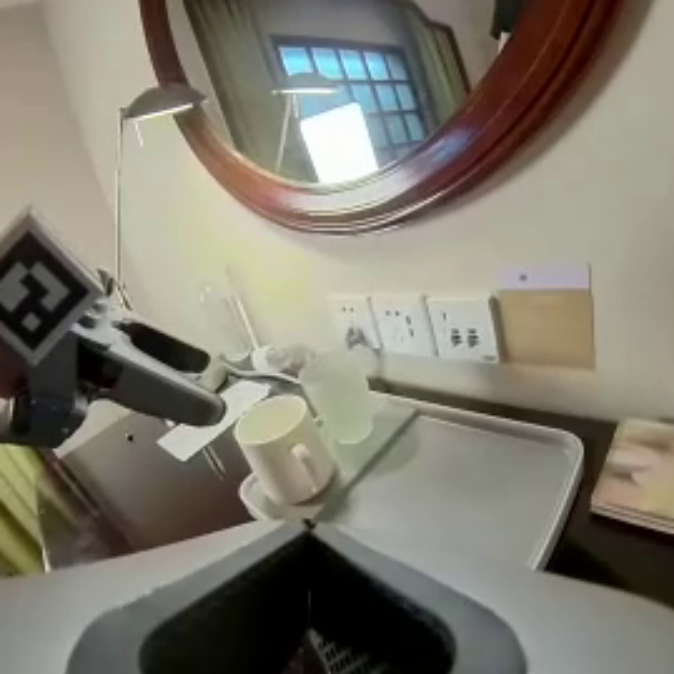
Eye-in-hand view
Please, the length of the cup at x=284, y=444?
119 mm
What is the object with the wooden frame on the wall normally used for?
It is a mirror, used for seeing your own reflection.
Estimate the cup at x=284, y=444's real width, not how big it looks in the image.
80 mm
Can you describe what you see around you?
I see a pale mug and a translucent cup by a light grey tray on a dark surface against a cream wall. Above them are a row of power sockets and a mirror with a reddish-brown frame, which reflects a window and curtains. A desk lamp stands to the left, and part of a grey gripper with a black-and-white marker is in view.
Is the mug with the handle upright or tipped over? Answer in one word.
Upright
